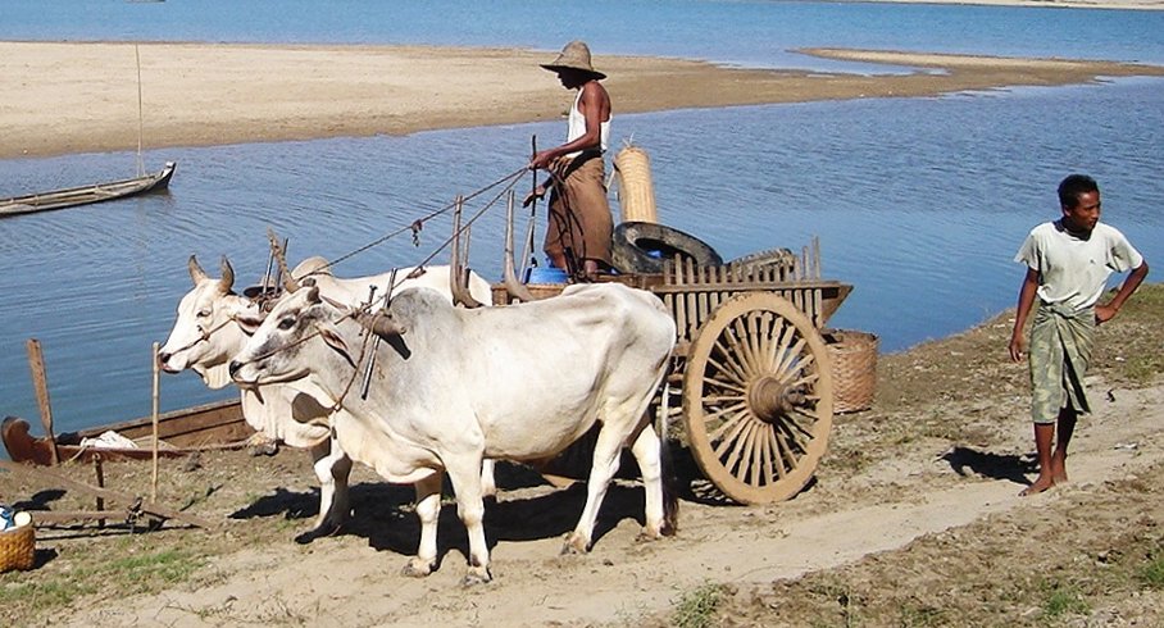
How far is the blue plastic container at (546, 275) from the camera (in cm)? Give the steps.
Opposite edges: (528, 278), (569, 278)
Actual span ≈ 26.9 cm
Span in the image = 569 - 528 = 41 px
Focal length ≈ 1480 px
Depth = focal length × actual span / span in the image = 1480 × 26.9 / 41 = 971.0 cm
